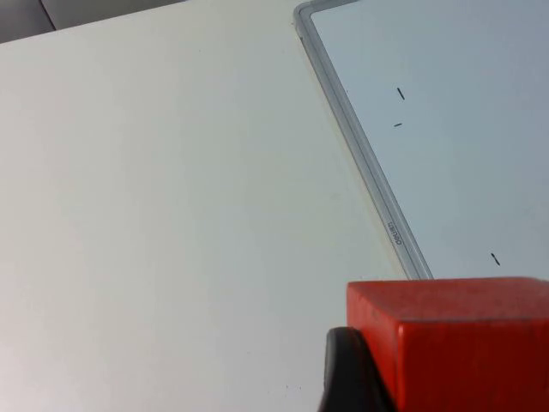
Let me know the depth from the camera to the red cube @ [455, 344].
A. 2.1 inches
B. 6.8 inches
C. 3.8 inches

C.

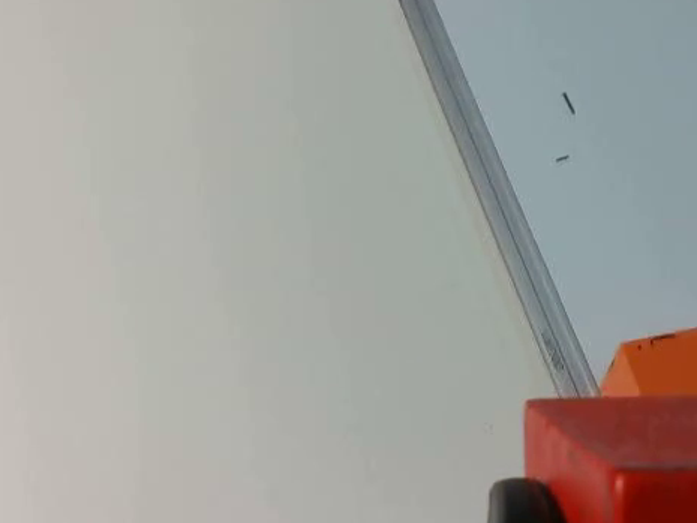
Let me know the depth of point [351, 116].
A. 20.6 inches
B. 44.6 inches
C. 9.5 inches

A.

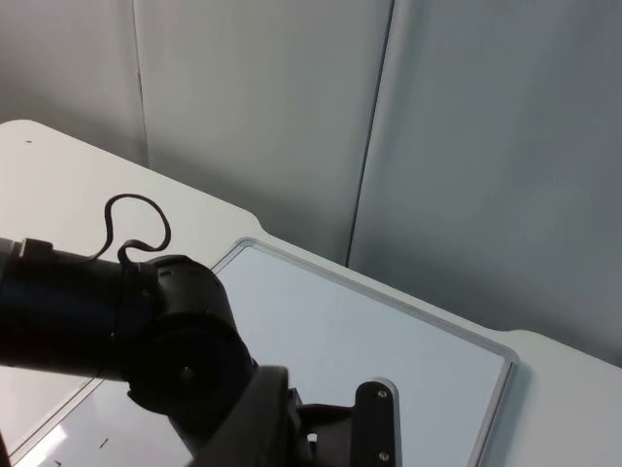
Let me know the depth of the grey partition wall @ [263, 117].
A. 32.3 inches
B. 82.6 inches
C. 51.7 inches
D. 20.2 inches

A.

